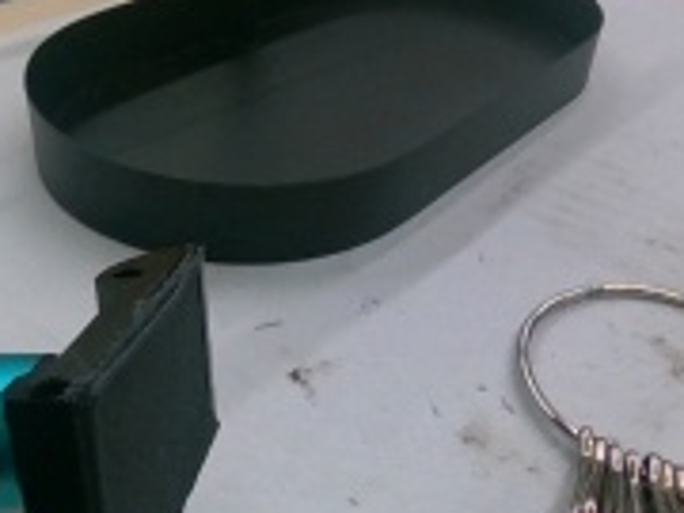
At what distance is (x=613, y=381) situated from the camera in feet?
0.776

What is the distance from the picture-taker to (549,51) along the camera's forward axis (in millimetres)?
428

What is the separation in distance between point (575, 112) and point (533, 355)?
0.174 m

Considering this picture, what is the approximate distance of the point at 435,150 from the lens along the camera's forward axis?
11.30 inches

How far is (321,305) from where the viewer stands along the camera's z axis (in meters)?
0.254

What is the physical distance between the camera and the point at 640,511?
18.4 cm

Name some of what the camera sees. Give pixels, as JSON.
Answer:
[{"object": "ring", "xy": [602, 370]}]

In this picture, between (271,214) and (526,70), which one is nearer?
(271,214)

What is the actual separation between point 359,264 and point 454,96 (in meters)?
0.139

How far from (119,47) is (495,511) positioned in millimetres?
252

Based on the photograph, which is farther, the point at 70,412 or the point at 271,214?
the point at 271,214

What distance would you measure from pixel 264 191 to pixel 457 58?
7.83 inches

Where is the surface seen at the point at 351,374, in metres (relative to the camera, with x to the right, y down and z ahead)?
(0.003, 0.033, 0.231)

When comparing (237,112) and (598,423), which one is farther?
(237,112)

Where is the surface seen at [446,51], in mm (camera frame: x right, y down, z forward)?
(54, -104, 422)

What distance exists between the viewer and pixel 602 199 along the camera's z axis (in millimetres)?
319

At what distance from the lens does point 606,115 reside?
1.244 ft

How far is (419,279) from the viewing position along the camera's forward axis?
10.57 inches
